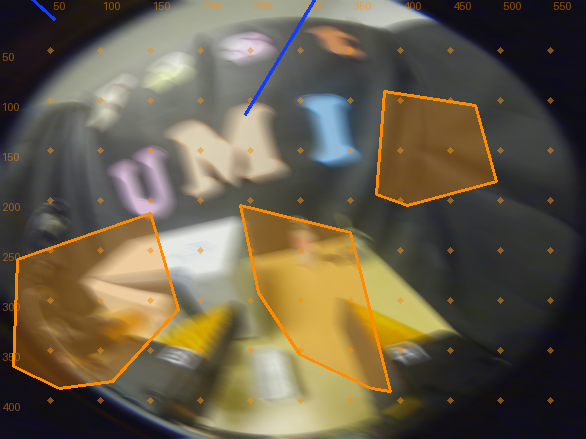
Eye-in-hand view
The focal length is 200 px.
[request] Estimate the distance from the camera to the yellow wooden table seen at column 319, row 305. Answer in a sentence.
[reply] The yellow wooden table seen at column 319, row 305 appears at a camera distance of 0.473 meters.
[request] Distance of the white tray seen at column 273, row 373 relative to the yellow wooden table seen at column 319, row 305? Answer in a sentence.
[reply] The yellow wooden table seen at column 319, row 305 and the white tray seen at column 273, row 373 sit about 0.248 meters from each other.
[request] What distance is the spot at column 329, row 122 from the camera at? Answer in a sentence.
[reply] From the viewpoint of this photo, the spot at column 329, row 122 is 0.623 meters away.
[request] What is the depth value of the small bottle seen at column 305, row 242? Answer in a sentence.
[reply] In this image, the depth of the small bottle seen at column 305, row 242 is roughly 0.635 meters.
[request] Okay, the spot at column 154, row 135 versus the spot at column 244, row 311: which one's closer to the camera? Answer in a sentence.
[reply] The nearer to the camera, of the spot at column 154, row 135 and the spot at column 244, row 311, is the spot at column 244, row 311.
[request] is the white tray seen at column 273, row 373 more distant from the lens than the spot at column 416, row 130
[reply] no
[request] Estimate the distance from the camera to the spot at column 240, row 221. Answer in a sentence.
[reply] The z-distance from the camera to the spot at column 240, row 221 is 0.533 meters.
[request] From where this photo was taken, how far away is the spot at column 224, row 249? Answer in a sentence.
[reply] The spot at column 224, row 249 appears at a camera distance of 0.362 meters.
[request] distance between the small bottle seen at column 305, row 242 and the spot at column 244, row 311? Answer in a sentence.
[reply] The spot at column 244, row 311 lies at a distance from the small bottle seen at column 305, row 242 of about 0.356 meters.
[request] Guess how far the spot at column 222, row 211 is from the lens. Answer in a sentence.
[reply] From where the picture was taken, the spot at column 222, row 211 is about 0.696 meters away.
